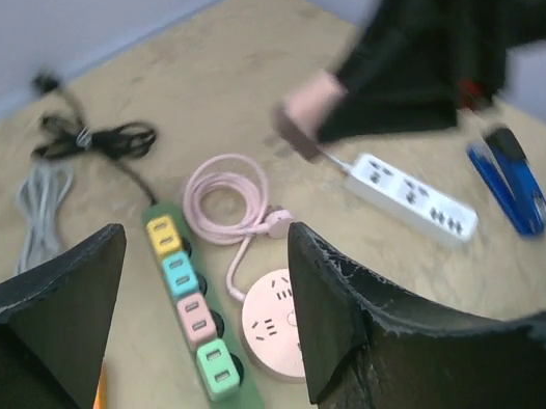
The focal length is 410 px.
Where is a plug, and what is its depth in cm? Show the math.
Pixel: (219, 373)
Opposite edges: (201, 377), (234, 362)
Size in pixels = √((234 - 201)² + (377 - 362)²) = 36 px
Actual size ≈ 2.9 cm
Depth = focal length · actual size / size in pixels = 410 · 2.9 / 36 = 33.0 cm
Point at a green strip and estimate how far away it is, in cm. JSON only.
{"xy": [251, 393], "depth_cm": 37.3}
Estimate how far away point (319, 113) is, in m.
0.246
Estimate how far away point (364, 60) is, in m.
0.240
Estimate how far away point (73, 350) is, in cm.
9.6
